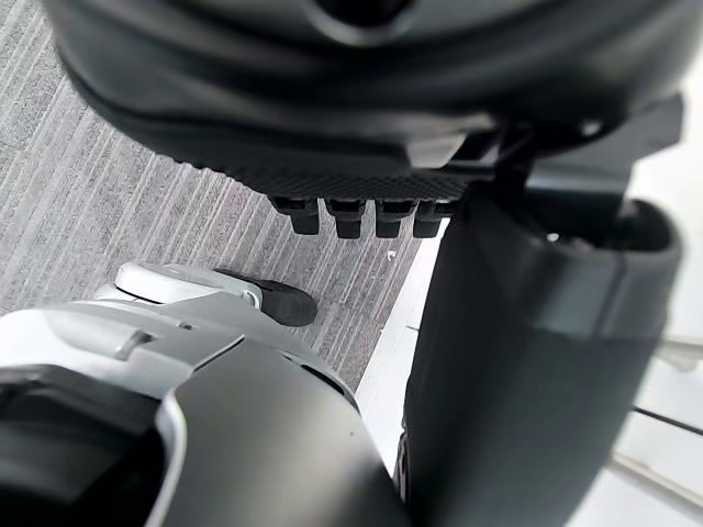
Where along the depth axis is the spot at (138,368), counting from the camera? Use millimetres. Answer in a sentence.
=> In this image, the depth of the spot at (138,368) is roughly 65 mm.
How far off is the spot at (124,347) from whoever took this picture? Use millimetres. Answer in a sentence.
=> From the viewpoint of this photo, the spot at (124,347) is 68 mm away.
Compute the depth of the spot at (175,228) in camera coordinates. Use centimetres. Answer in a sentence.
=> The depth of the spot at (175,228) is 55.5 cm.
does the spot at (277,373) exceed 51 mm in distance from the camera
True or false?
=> True
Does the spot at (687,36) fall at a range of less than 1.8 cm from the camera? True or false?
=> False
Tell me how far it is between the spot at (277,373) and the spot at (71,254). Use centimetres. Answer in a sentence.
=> distance from the spot at (277,373) to the spot at (71,254) is roughly 64.1 cm
